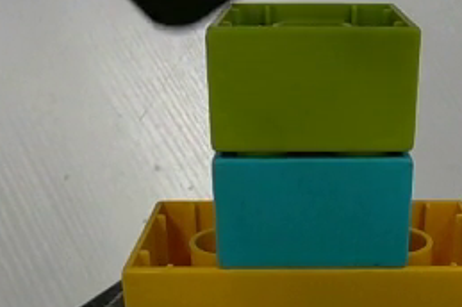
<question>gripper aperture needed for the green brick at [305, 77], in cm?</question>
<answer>3 cm</answer>
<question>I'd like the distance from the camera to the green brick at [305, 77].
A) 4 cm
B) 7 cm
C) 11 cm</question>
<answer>C</answer>
